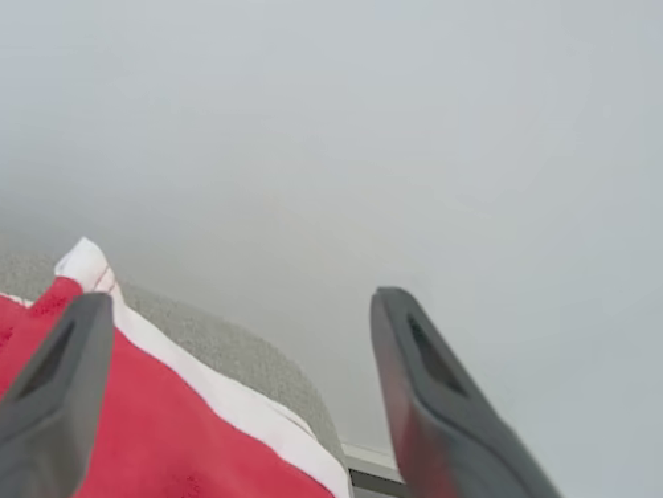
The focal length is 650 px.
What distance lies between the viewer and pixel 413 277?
51.0cm

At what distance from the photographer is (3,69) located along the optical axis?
376 millimetres

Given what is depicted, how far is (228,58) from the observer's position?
0.389m

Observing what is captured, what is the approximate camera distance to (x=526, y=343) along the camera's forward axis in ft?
1.852

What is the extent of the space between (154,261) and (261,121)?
14.0 cm

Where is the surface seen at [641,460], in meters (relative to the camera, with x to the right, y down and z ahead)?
(0.324, 0.223, 0.704)

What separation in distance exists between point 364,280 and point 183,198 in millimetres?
154

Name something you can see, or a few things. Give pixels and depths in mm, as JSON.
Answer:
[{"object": "pale wall", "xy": [477, 32], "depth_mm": 395}]

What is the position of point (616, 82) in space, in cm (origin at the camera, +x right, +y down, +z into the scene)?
(17.1, -10.1, 42.1)

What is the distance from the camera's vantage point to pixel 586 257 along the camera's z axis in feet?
1.668

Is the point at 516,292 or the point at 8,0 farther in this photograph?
the point at 516,292

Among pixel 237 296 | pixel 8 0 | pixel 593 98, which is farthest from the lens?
pixel 237 296

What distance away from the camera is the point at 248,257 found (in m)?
0.483

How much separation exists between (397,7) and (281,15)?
66mm

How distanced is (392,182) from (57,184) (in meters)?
0.228

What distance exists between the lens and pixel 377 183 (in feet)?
1.490

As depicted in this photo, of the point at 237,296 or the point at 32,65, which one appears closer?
the point at 32,65

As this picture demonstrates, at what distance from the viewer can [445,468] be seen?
7.8 centimetres
